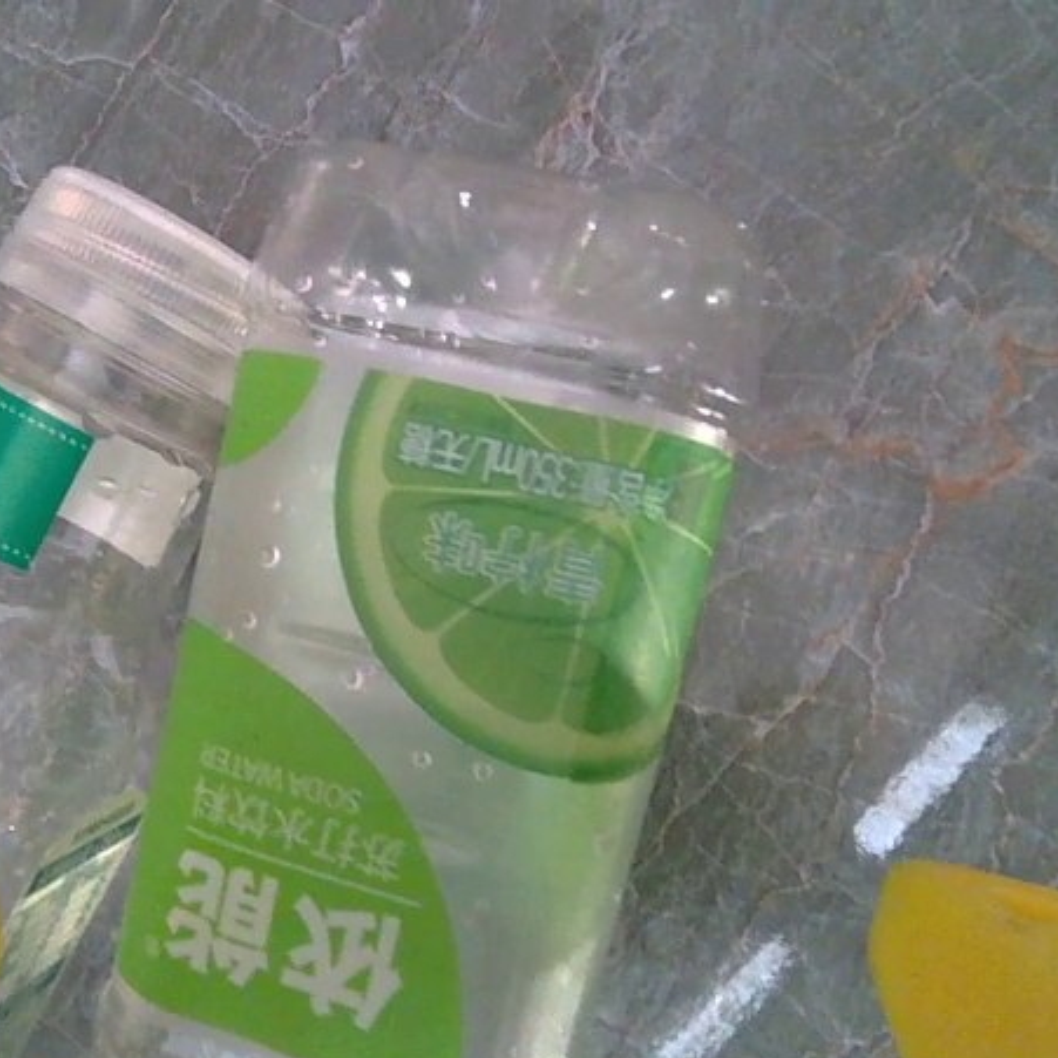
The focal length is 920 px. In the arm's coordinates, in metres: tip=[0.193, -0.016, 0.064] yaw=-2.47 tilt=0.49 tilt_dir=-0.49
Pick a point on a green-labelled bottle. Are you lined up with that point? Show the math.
Green-labelled bottle: at (446, 777)
Where the gripper would land: (435, 900)
Gap right in the picture ≈ 0.001 m
Gap up in the picture ≈ 0.013 m
Picture right, in the arm's axes = (cos(yaw), sin(yaw)) = (cos(-2.47), sin(-2.47)) = (-0.783, -0.622)
Picture up, in the arm's axes = (-sin(yaw), cos(yaw)) = (0.622, -0.783)
Move = gap right · picture right + gap up · picture up = 0.001 · (-0.783, -0.622) + 0.013 · (0.622, -0.783) = (0.007, -0.011) m
Target = tip + move = (0.193, -0.016) + (0.007, -0.011) = (0.200, -0.027) m
Length of the move = √(0.007² + (-0.011)²) = 0.013 m
Lined up (within 0.02 m)? 0.013 < 0.02, so yes
